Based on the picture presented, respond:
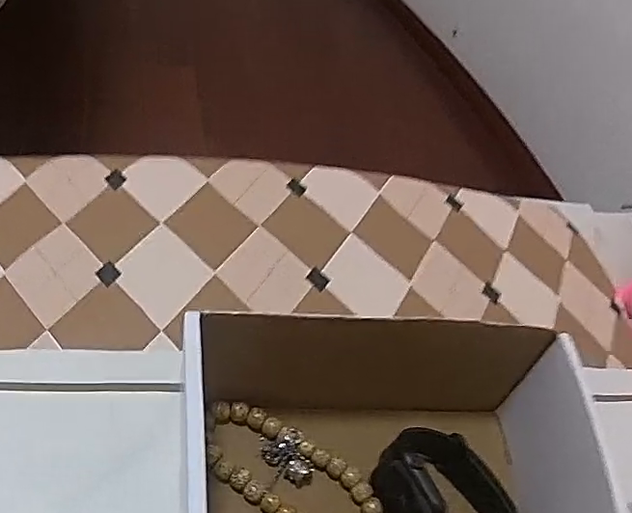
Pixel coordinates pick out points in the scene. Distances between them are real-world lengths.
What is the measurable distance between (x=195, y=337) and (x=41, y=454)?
9.9 cm

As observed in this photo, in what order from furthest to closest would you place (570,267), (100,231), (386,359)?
(570,267), (100,231), (386,359)

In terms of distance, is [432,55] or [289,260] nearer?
[289,260]

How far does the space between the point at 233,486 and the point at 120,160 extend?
9.65 inches

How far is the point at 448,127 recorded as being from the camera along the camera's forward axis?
1.499 m

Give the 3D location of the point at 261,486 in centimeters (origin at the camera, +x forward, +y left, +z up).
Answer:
(24.5, 2.2, -10.0)

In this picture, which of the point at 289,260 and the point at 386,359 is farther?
the point at 289,260

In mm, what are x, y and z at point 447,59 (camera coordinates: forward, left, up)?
(1682, -414, 594)

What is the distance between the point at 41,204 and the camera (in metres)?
0.348

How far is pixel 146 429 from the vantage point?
0.846 ft

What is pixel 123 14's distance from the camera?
5.333 feet

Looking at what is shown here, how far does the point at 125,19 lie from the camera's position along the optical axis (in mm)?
1602

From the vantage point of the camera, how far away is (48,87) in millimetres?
1272

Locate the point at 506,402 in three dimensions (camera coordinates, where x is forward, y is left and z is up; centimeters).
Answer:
(30.6, -10.6, -7.2)

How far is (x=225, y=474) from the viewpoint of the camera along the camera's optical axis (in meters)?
0.245

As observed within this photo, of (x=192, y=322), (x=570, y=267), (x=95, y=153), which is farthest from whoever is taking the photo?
(x=95, y=153)

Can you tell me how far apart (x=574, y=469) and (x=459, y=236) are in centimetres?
20.2

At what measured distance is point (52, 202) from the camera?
0.351 meters

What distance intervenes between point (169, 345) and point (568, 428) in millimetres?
203

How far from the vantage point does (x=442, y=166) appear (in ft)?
4.455

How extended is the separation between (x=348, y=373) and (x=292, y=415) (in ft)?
0.121

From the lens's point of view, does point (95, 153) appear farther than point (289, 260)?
Yes

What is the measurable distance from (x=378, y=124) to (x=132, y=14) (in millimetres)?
810
